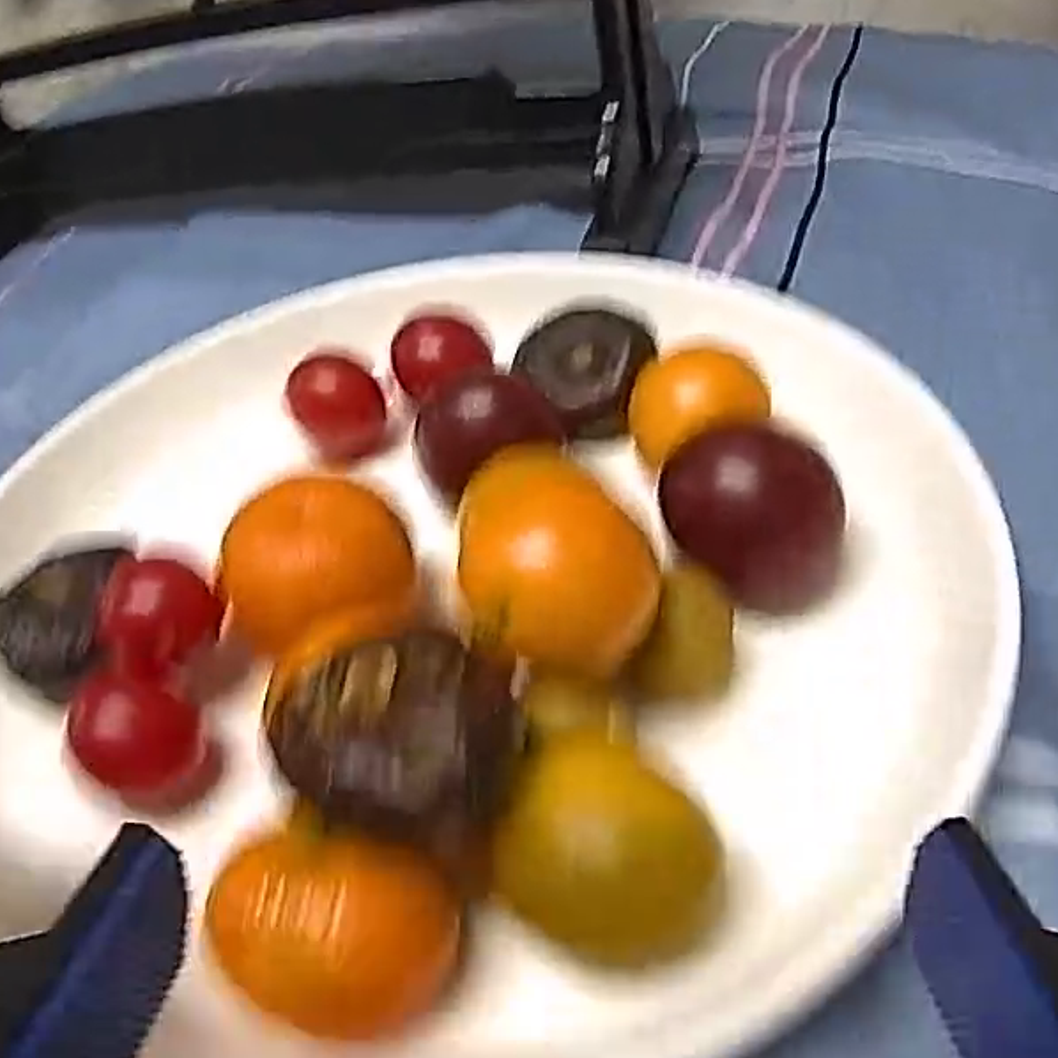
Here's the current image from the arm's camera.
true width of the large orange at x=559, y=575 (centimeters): 3.9
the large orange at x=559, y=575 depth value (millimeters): 204
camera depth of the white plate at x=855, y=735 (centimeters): 21.1
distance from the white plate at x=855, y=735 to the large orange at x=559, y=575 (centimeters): 6.8
